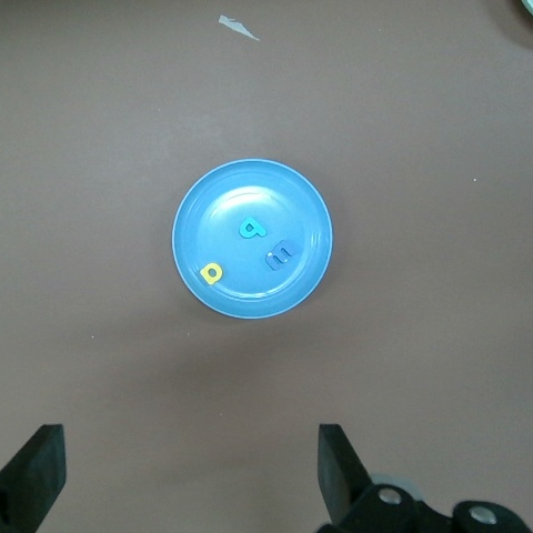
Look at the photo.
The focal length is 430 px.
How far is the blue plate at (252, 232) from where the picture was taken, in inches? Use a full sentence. From where the picture was taken, the blue plate at (252, 232) is about 21.4 in away.
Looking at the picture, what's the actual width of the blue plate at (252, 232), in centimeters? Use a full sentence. The estimated width of the blue plate at (252, 232) is 19.7 cm.
